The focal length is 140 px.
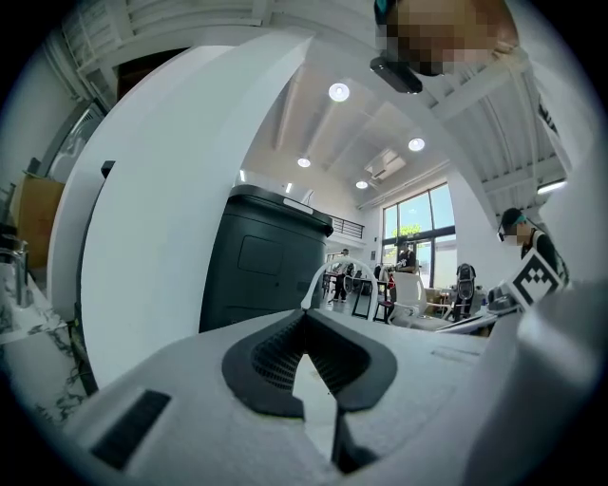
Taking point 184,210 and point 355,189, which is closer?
point 184,210

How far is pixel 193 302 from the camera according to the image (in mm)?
306

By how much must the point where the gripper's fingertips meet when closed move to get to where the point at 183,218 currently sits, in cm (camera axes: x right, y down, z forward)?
(-24.9, -9.5, 12.4)

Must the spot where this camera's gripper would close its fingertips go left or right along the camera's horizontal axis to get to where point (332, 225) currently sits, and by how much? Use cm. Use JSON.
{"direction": "right", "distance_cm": 11.5}

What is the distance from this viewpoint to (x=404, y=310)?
110.6 cm

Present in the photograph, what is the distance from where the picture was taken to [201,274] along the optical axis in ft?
1.134

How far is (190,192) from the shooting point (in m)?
0.236

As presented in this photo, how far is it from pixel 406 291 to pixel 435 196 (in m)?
5.277

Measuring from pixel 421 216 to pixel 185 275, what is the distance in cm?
654.7

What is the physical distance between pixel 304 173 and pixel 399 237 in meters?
4.963

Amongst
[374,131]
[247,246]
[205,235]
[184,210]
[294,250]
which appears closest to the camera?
[184,210]

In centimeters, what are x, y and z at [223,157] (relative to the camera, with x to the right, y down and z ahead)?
(-21.6, -21.9, 32.0)

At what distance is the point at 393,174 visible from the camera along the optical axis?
5227mm

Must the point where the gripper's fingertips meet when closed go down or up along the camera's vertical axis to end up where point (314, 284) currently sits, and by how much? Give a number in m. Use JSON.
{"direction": "down", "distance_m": 0.084}

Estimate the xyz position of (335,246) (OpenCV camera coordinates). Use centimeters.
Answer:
(142.7, 31.9, 660.6)

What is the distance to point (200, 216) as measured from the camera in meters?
0.295

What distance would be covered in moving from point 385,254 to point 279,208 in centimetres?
665.4

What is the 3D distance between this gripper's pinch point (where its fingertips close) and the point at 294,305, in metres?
0.490

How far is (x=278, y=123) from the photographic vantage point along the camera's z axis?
176.92 inches

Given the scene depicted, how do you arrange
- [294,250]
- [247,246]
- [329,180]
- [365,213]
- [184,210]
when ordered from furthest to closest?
[365,213], [329,180], [294,250], [247,246], [184,210]

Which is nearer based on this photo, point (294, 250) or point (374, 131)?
point (294, 250)

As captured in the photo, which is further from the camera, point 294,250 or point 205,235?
point 294,250

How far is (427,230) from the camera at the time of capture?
4.319 m

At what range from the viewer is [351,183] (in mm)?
6651

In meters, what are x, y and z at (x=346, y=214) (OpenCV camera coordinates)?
(1.980, -1.236, 6.732)

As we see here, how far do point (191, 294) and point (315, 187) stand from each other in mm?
6399

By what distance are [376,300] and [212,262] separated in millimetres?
546
